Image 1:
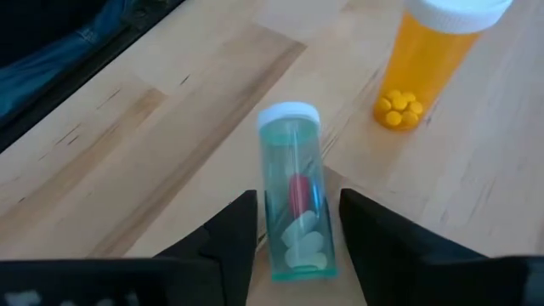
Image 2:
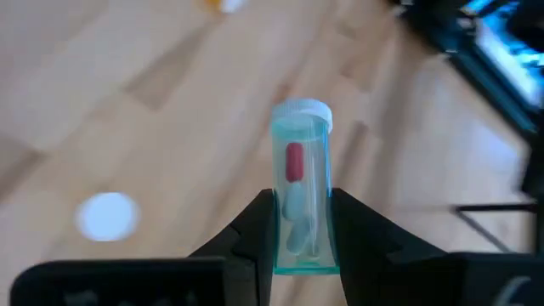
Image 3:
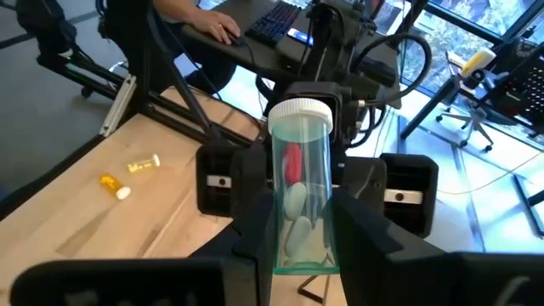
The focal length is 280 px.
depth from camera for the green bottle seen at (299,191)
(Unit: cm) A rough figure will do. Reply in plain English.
10 cm.

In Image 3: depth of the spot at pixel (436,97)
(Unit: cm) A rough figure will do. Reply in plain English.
It's roughly 232 cm from the lens.

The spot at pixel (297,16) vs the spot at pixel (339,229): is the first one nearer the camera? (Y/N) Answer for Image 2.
N

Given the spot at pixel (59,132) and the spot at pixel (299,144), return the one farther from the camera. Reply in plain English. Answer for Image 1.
The spot at pixel (59,132) is further away.

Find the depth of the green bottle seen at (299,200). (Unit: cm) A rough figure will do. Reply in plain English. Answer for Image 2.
10 cm, roughly.

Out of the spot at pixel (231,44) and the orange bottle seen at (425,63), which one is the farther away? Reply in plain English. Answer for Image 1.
The spot at pixel (231,44), by depth.

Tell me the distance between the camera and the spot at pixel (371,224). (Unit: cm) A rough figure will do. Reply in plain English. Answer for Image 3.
Depth: 7 cm.

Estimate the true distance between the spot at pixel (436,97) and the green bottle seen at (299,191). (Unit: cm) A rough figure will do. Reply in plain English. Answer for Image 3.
approx 264 cm

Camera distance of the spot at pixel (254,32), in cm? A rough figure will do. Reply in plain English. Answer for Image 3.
Depth: 100 cm.

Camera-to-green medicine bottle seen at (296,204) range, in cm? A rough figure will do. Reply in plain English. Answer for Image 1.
Close to 9 cm.

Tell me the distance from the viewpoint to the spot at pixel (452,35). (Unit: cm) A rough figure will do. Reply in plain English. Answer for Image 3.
That's 319 cm.

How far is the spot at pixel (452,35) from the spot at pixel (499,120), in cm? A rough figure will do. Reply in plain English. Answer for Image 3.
~111 cm

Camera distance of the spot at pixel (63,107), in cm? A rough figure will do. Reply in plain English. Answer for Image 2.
The camera is 20 cm from the spot at pixel (63,107).

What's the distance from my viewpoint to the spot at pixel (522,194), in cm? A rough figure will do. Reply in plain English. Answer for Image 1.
I'd estimate 11 cm.

